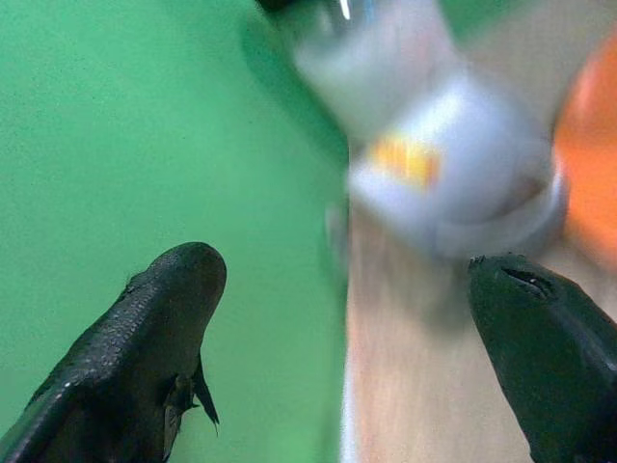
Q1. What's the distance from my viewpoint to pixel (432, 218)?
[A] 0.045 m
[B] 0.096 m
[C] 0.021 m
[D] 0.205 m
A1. D

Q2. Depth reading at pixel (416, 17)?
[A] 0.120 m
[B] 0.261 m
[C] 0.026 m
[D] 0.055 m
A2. B

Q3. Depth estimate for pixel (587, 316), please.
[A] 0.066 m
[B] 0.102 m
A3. A

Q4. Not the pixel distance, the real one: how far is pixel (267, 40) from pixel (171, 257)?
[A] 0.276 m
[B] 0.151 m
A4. A

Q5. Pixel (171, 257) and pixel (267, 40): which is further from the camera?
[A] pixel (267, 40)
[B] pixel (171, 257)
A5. A

